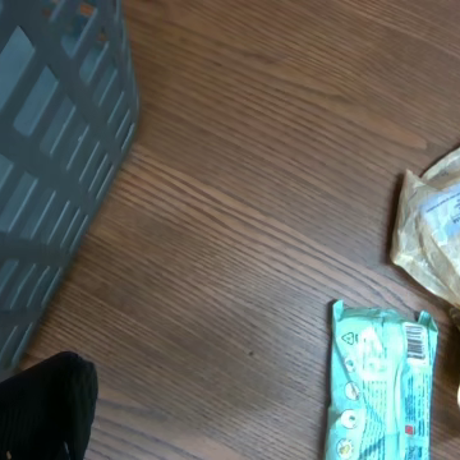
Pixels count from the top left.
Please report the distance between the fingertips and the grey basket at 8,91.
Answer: 130mm
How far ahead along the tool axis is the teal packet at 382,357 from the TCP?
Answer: 154mm
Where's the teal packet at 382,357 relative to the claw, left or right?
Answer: Right
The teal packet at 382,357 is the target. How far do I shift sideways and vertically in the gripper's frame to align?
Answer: 69mm to the right, then 137mm down
